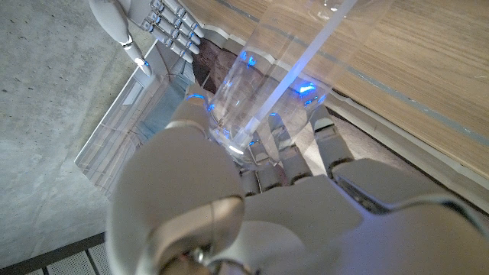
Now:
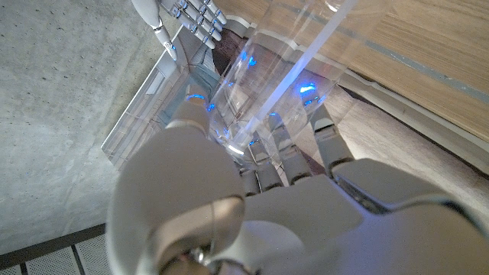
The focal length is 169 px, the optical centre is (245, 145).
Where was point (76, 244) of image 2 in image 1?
[48, 266]
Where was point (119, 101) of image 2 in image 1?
[94, 112]
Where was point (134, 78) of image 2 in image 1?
[111, 88]
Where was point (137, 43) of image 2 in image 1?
[113, 52]
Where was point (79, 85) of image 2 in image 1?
[47, 96]
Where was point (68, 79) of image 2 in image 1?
[33, 91]
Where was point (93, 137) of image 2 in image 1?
[65, 150]
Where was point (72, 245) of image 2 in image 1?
[44, 267]
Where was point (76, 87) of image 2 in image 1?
[44, 99]
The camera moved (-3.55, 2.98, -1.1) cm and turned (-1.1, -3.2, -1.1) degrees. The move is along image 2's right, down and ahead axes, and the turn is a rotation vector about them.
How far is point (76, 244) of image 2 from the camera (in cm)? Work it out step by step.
Match in image 1: (48, 266)
Lens distortion: small, but non-square pixels can throw off triangulation
Depth by eye ≈ 111.4 cm
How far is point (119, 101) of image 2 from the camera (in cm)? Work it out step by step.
Match in image 1: (94, 112)
Lens distortion: small
With the camera's turn undone = (94, 112) rotated by (1.1, 3.2, 1.1) degrees = (110, 108)
Parallax in x = 110 - 119 = -9 px, too small to triangulate
Depth by eye ≈ 84.9 cm
